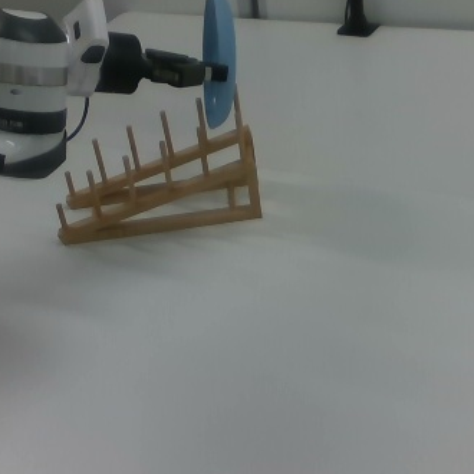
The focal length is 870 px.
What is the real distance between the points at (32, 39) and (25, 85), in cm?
4.8
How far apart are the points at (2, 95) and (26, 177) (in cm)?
9.5
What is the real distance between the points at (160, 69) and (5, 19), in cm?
21.7
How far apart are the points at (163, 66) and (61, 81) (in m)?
0.166
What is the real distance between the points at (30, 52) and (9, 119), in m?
0.075
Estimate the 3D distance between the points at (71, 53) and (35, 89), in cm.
10.9
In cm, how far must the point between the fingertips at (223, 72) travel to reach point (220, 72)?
1.8
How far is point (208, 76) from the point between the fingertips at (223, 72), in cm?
3.2
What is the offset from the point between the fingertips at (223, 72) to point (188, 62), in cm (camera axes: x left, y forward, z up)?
4.4, -4.3, 0.6
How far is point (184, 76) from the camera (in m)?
1.072
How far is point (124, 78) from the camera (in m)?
1.063
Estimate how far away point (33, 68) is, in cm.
91.4
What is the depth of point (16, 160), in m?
0.927
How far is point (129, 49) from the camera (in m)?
1.060
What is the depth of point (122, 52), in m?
1.055
